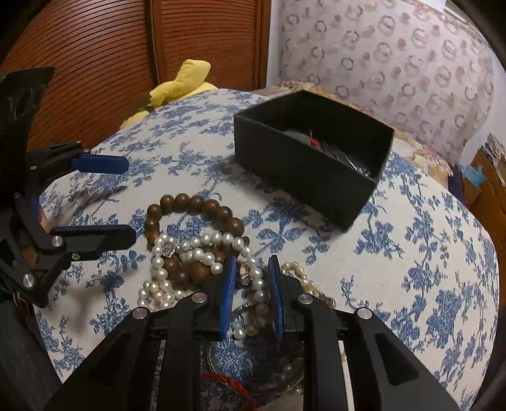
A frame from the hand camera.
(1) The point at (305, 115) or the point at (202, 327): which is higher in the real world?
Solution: The point at (202, 327).
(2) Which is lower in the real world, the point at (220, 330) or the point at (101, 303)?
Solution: The point at (101, 303).
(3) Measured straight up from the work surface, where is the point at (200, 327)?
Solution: 5.0 centimeters.
